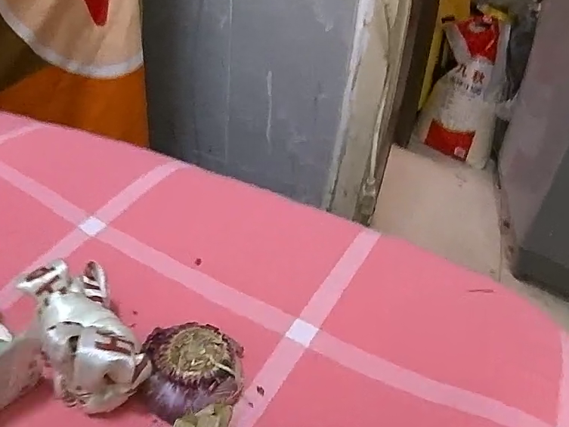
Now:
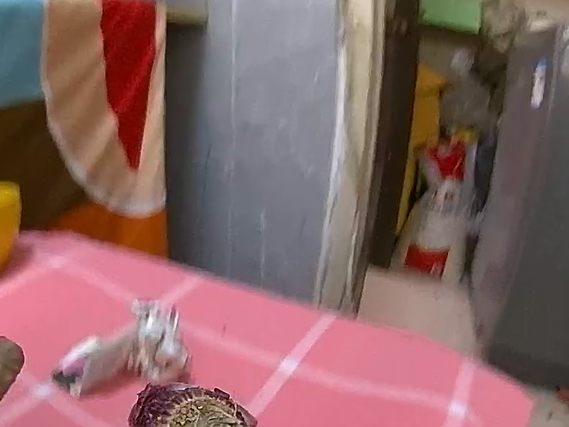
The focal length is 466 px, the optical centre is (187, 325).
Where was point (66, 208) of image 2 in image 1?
[7, 78]
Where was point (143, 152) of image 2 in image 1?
[112, 2]
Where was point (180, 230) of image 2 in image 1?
[164, 91]
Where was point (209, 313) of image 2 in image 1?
[178, 228]
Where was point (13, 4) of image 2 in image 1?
out of view
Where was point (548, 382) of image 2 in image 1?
out of view
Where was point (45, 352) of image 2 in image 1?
out of view
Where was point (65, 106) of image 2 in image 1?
out of view
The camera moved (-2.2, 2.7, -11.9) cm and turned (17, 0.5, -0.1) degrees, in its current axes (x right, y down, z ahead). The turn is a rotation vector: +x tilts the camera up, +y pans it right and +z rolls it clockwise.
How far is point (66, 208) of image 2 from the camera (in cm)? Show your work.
Same point in image 1: (7, 78)
Lens distortion: too large to triangulate
Depth by eye ≈ 51.8 cm
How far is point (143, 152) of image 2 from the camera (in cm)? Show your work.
Same point in image 1: (112, 2)
Lens distortion: too large to triangulate
Depth by eye ≈ 55.8 cm
